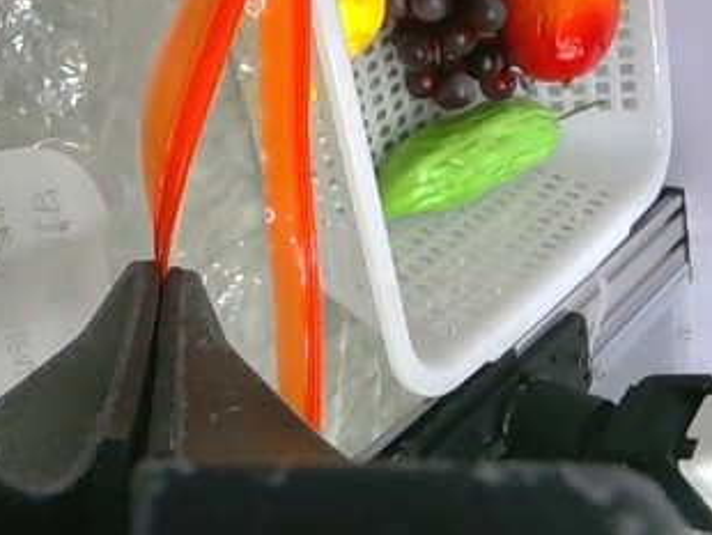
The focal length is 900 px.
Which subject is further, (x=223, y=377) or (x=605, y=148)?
(x=605, y=148)

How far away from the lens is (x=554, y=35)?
18.22 inches

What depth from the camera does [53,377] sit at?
9.3 cm

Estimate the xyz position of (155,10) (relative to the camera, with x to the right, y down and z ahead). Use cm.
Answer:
(-8.9, -11.5, 38.6)

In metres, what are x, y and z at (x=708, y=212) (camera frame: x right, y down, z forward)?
(0.302, -0.050, 0.839)

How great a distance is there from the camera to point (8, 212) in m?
0.351

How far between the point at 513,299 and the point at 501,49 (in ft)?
0.443

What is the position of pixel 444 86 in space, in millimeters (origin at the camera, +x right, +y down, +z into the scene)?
(47, -99, 498)

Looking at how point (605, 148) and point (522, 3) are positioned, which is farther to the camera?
point (605, 148)

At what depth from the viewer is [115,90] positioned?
379 millimetres

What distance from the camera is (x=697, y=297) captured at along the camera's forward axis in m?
0.887

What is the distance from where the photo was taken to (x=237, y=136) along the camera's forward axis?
438 mm

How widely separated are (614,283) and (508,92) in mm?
300

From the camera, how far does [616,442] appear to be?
58.2 centimetres

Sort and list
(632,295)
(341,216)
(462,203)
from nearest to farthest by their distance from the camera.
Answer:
(341,216)
(462,203)
(632,295)

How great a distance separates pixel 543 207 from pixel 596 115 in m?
0.073

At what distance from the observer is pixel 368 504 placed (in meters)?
0.034

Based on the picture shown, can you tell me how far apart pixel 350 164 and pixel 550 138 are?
0.722ft

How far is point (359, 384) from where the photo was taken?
54.1 cm

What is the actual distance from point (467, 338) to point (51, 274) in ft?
0.632

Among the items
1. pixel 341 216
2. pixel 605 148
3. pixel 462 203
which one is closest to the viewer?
pixel 341 216

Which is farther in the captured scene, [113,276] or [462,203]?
[462,203]
